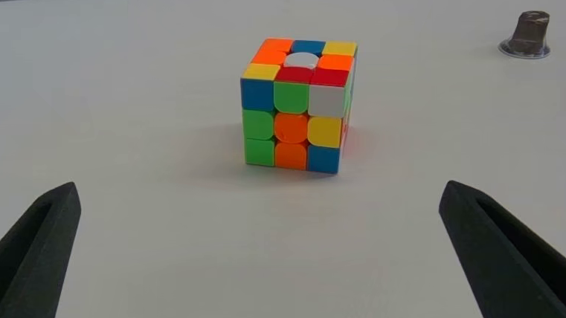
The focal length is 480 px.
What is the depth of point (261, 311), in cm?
21.2
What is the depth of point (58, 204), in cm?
10.9
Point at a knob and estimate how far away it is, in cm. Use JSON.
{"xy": [525, 34], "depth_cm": 36.8}
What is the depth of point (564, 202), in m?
0.250
